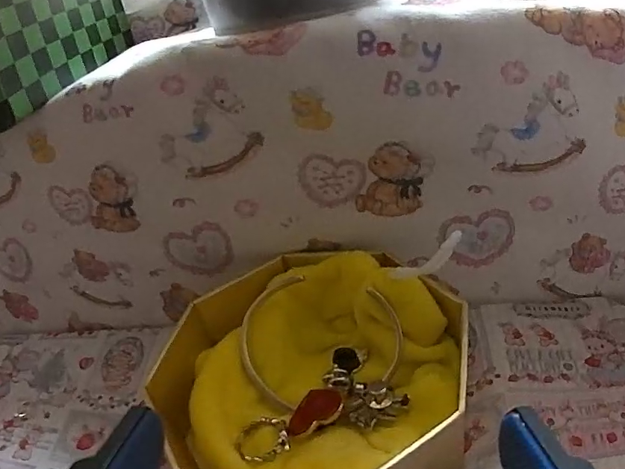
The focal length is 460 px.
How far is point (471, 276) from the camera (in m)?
0.216
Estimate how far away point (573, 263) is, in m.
0.204
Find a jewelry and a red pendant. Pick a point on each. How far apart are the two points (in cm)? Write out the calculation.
Jewelry: at (371, 402), depth ≈ 16.0 cm
Red pendant: at (321, 406), depth ≈ 16.6 cm
Offset across the image ≈ 1.8 cm
Depth offset = 16.6 - 16.0 = 0.6 cm
Total distance = sqrt(offset across the image^2 + depth offset^2) = sqrt(1.8^2 + 0.6^2) = 1.9 cm
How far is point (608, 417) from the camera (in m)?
0.159
